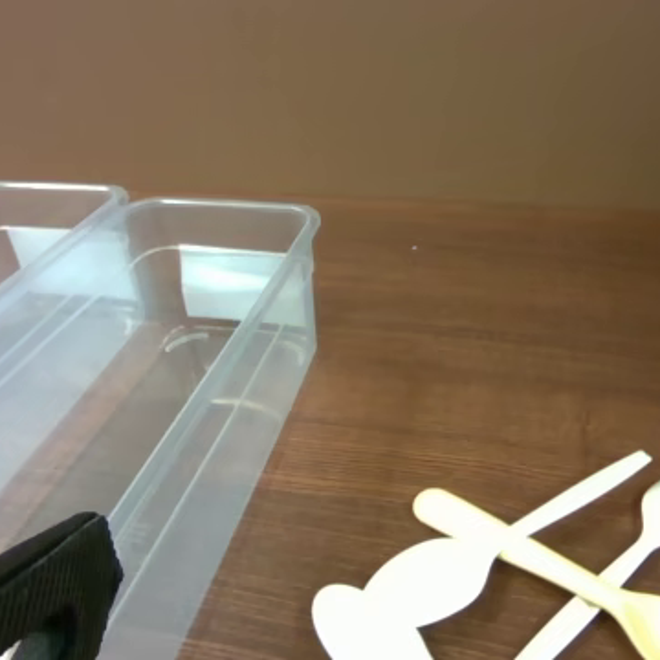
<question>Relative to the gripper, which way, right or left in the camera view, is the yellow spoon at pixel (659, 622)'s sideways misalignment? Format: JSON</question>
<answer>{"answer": "right"}</answer>
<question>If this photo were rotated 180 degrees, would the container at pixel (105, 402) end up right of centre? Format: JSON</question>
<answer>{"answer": "yes"}</answer>
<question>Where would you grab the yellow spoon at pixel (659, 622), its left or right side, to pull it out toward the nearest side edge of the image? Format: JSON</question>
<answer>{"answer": "right"}</answer>
